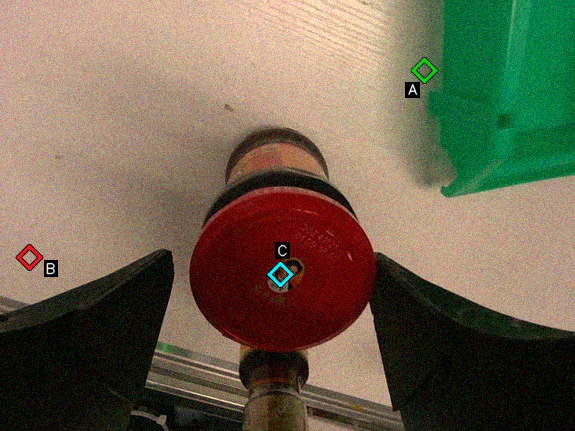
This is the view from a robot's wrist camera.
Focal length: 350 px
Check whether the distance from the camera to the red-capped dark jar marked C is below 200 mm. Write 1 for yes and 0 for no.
1
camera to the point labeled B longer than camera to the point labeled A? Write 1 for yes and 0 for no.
1
